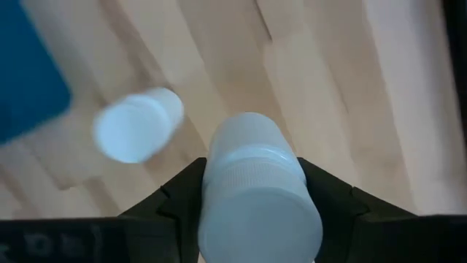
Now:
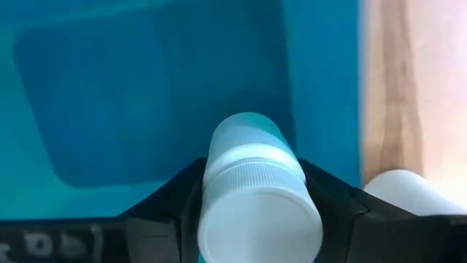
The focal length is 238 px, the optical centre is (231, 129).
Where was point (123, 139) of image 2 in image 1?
out of view
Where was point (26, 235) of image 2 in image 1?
on the gripper
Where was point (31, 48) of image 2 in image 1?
out of view
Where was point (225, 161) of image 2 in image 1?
moved
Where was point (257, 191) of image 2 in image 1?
moved
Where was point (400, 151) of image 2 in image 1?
[149, 76]
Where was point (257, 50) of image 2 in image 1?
[23, 32]
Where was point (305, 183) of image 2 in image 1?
on the gripper
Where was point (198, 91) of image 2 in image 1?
out of view
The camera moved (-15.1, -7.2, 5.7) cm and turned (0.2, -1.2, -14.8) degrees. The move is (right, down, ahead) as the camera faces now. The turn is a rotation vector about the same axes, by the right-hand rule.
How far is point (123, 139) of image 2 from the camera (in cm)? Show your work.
Match in image 1: out of view, so can't triangulate
Depth by eye ≈ 15.4 cm
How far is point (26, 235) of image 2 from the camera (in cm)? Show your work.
Match in image 1: it moves with the camera, so can't triangulate
Depth by eye ≈ 3.3 cm
